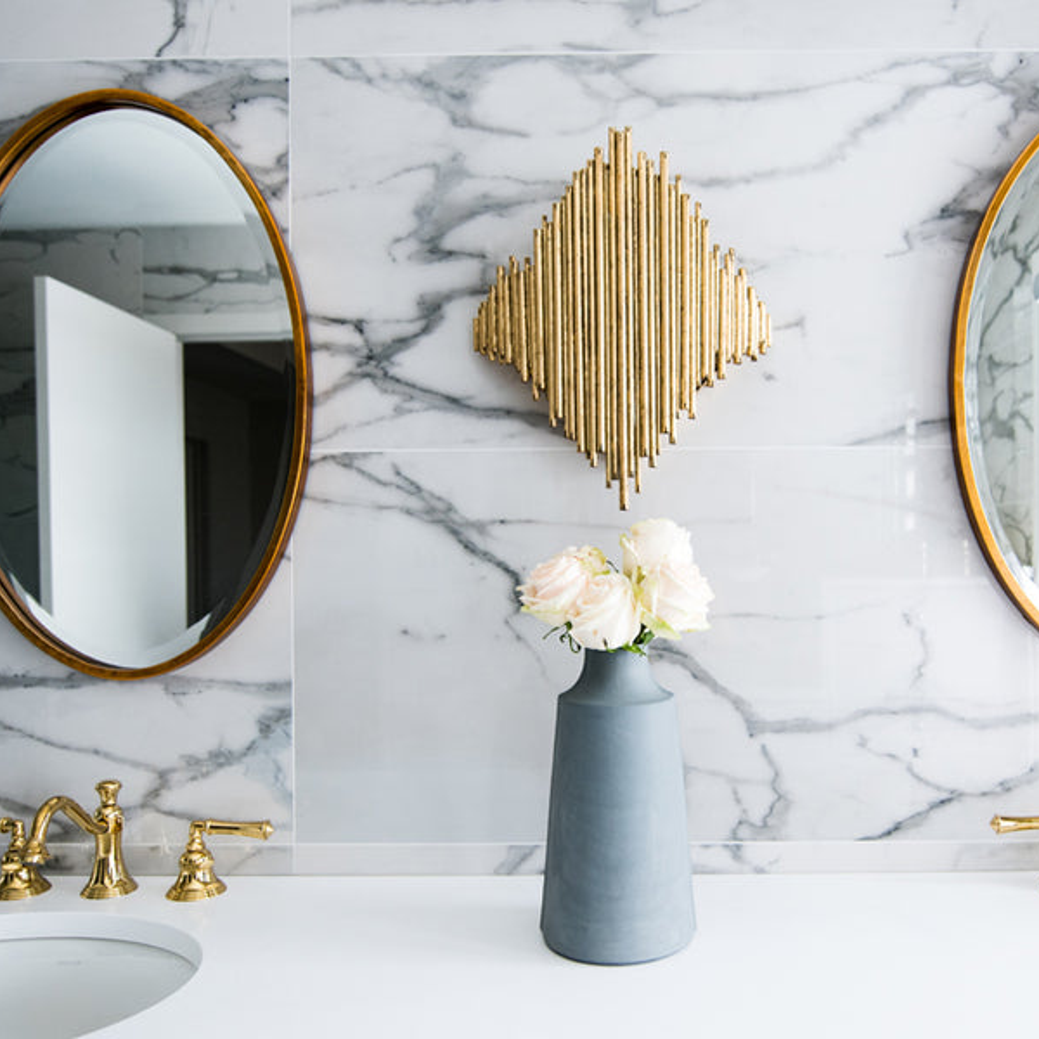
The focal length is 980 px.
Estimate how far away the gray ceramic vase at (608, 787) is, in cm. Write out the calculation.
Opposite edges: (617, 650), (617, 965)
Physical size ≈ 29.8 cm
Size in the image = 965 - 650 = 315 px
Depth = focal length × physical size / size in the image = 980 × 29.8 / 315 = 92.7 cm
